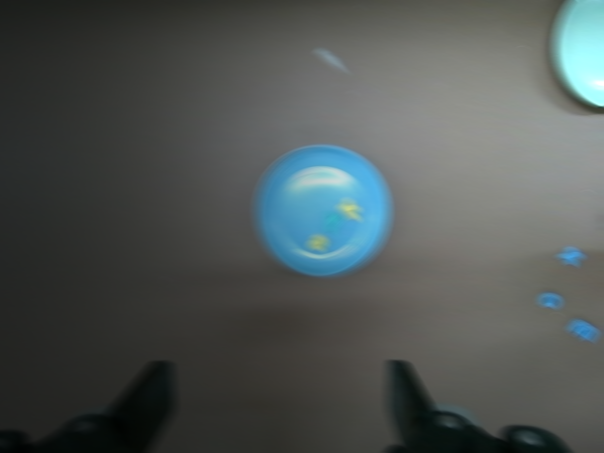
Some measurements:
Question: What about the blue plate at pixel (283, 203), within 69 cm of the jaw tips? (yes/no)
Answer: yes

